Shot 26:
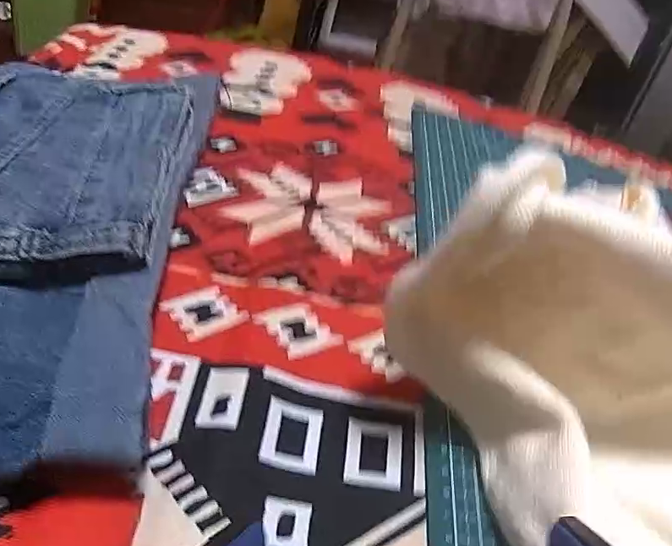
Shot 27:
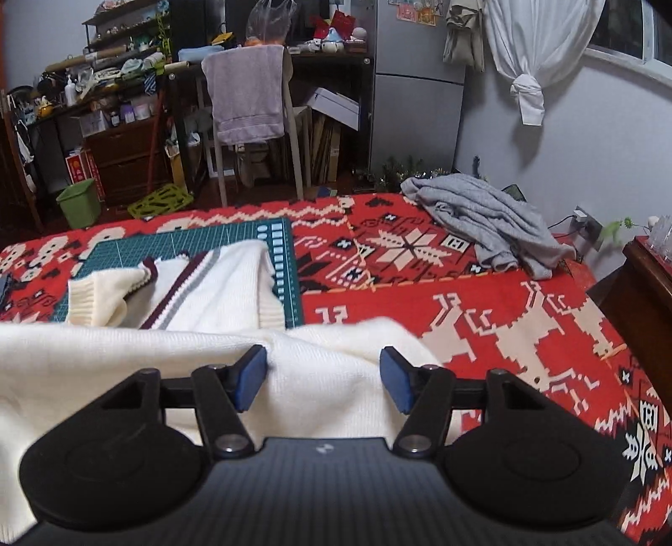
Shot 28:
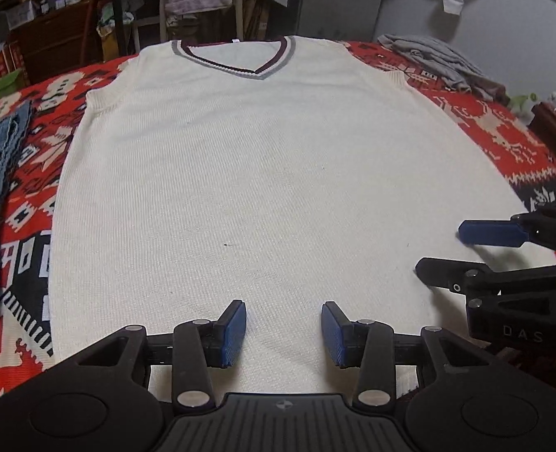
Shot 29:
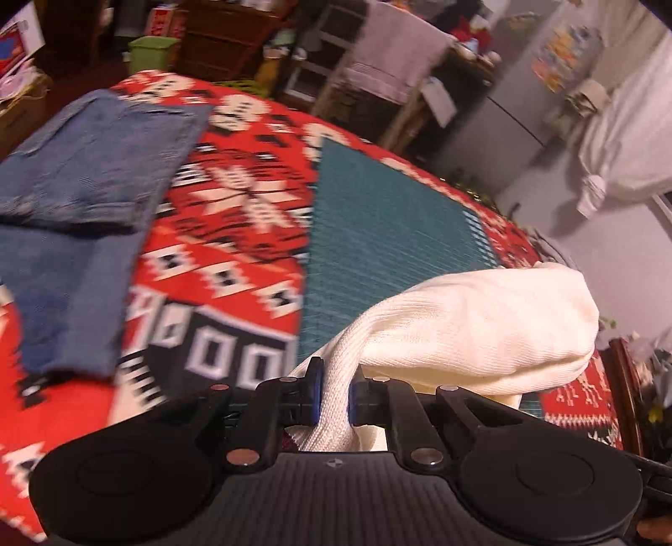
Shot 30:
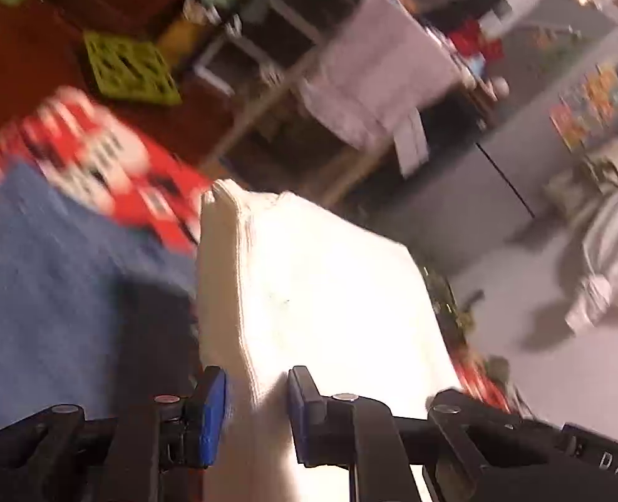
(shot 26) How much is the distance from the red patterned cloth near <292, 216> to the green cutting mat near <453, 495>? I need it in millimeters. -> roughly 180 mm
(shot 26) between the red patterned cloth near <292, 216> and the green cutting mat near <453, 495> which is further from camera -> the red patterned cloth
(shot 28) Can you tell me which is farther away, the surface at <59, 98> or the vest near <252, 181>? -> the surface at <59, 98>
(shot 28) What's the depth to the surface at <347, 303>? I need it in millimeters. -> roughly 174 mm
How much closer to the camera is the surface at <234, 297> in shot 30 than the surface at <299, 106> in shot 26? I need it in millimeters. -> 294 mm
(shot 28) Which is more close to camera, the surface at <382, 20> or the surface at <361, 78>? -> the surface at <361, 78>
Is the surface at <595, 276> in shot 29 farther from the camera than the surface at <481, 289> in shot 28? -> yes
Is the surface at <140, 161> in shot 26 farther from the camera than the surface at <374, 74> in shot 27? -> no
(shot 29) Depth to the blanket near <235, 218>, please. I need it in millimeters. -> roughly 246 mm
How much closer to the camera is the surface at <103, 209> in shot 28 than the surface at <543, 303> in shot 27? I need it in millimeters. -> 67 mm
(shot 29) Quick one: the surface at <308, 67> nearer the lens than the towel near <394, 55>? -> no
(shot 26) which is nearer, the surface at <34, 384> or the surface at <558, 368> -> the surface at <34, 384>
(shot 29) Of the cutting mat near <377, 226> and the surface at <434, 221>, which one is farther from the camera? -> the surface at <434, 221>
